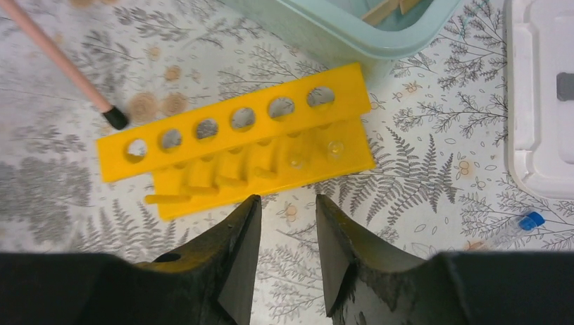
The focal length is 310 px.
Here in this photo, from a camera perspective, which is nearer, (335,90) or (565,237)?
(335,90)

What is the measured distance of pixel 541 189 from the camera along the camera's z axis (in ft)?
0.893

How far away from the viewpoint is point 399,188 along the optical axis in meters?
0.303

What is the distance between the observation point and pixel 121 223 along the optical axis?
1.130 ft

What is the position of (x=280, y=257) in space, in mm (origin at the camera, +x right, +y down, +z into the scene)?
(-7, 98, 313)

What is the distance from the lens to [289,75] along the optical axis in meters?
0.335

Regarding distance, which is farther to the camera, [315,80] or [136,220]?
[136,220]

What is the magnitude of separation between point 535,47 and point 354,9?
0.586ft

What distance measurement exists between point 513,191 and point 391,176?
0.114 metres

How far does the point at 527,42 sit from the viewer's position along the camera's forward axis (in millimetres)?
291

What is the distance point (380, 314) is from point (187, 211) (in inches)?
11.52

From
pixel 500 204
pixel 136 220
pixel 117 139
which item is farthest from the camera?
pixel 136 220

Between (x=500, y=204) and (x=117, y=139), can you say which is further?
(x=500, y=204)

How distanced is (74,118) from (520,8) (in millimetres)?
508

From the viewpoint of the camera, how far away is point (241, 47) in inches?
13.68

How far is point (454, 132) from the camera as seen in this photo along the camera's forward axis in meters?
0.302

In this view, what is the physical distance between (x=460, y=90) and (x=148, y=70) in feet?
1.140

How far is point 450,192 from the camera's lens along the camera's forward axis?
29.6cm

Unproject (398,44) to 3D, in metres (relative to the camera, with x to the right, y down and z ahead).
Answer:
(0.064, -0.068, 0.175)

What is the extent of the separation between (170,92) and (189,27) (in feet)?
0.266

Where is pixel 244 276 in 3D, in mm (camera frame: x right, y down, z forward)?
(-14, 37, 98)

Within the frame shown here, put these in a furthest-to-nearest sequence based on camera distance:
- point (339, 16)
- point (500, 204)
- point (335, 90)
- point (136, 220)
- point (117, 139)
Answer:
point (136, 220) → point (500, 204) → point (117, 139) → point (335, 90) → point (339, 16)

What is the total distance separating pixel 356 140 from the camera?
301 mm
